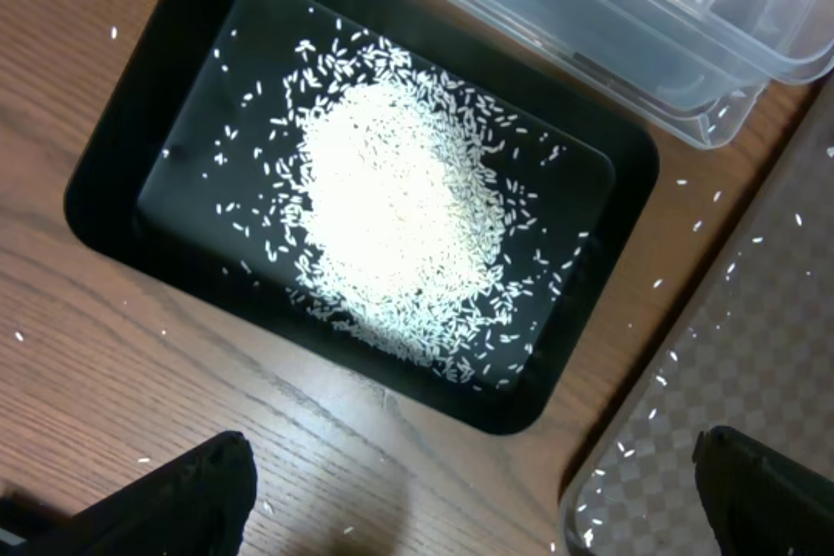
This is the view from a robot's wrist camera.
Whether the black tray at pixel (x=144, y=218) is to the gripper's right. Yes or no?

No.

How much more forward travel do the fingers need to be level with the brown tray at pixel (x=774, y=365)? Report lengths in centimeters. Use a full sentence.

The approach depth from the fingertips to the brown tray at pixel (x=774, y=365) is about 19.2 cm.

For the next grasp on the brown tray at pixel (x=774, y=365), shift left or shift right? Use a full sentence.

Relative to the gripper, the brown tray at pixel (x=774, y=365) is on the right.

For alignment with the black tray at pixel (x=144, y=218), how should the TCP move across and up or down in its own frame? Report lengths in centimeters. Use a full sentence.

The alignment correction needed for the black tray at pixel (x=144, y=218) in the gripper frame is 18.9 cm to the left and 2.3 cm down.

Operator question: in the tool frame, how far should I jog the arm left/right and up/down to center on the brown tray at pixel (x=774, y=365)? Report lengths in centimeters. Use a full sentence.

The sideways and vertical offset from the gripper's axis to the brown tray at pixel (x=774, y=365) is 19.5 cm to the right and 11.8 cm down.

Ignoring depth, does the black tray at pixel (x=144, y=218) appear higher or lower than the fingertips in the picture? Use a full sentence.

In the picture, the black tray at pixel (x=144, y=218) appears higher than the fingertips.

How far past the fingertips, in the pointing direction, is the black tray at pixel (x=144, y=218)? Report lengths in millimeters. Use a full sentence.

The forward distance from the fingertips along the gripper's axis to the black tray at pixel (x=144, y=218) is 203 mm.

